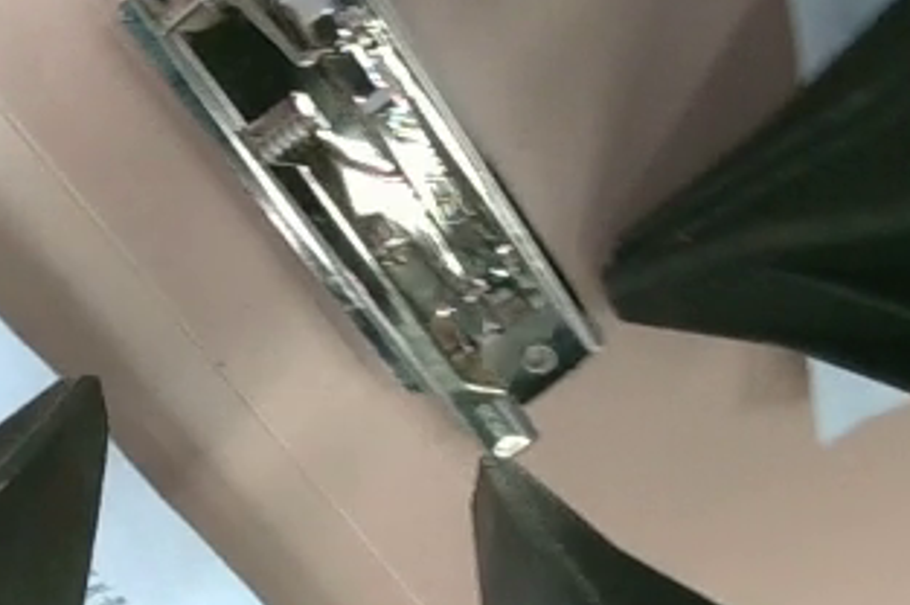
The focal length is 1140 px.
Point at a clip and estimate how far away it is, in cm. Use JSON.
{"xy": [364, 178], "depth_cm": 18.4}
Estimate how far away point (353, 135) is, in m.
0.181
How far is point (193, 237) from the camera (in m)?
0.187
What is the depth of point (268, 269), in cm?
19.1
